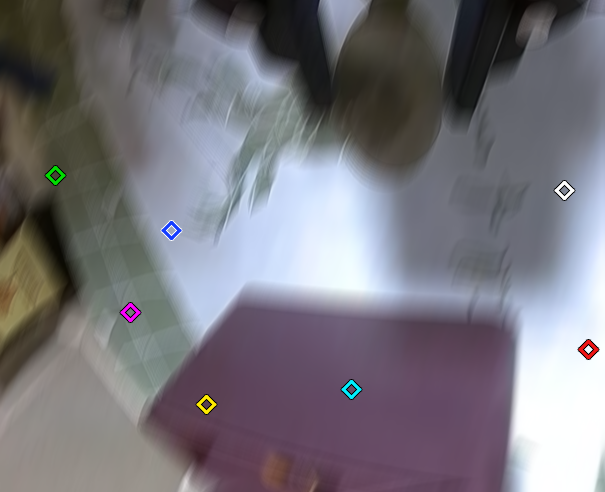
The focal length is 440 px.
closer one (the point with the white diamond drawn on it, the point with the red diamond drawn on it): the point with the white diamond drawn on it
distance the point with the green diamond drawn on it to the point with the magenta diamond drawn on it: 12.5 cm
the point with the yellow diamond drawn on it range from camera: 20.8 cm
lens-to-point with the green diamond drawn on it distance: 31.0 cm
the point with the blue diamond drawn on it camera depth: 28.9 cm
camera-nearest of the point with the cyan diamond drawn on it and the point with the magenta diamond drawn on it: the point with the cyan diamond drawn on it
